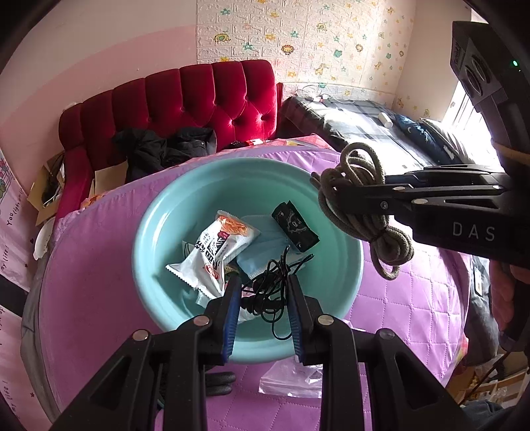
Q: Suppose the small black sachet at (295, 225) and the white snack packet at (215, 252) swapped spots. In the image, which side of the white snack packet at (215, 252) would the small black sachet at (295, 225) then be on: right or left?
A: left
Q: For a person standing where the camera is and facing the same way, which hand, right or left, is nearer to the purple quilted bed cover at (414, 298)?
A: right
